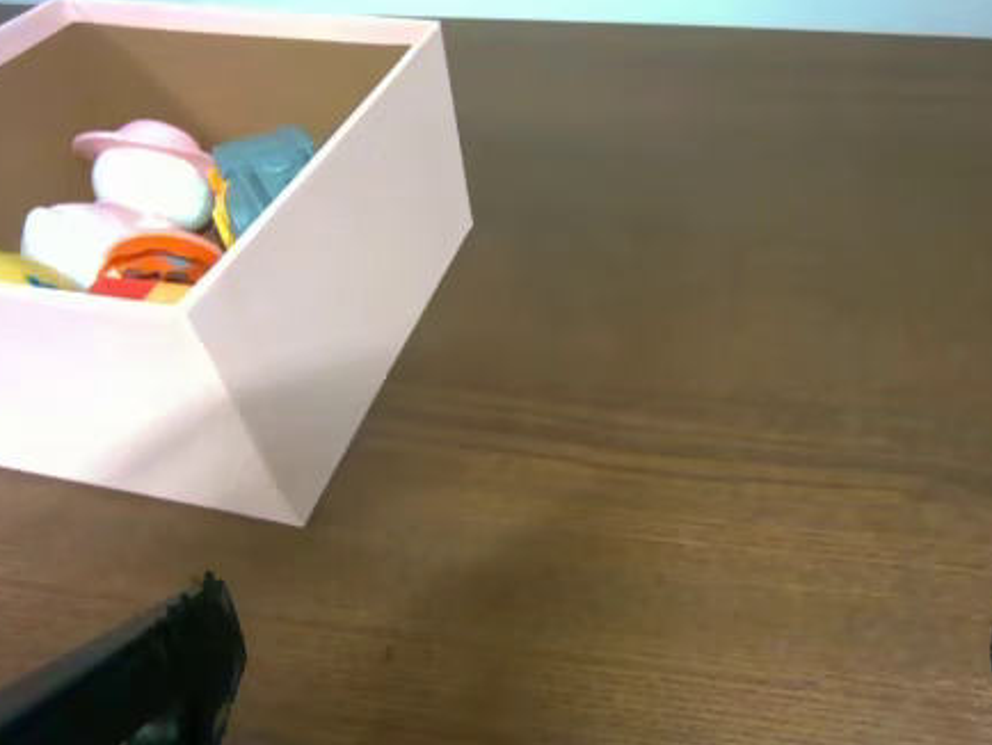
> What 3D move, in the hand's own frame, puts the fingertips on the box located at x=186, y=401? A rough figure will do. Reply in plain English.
Move the gripper 121 mm to the left, 32 mm down and 116 mm forward.
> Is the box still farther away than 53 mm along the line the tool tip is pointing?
yes
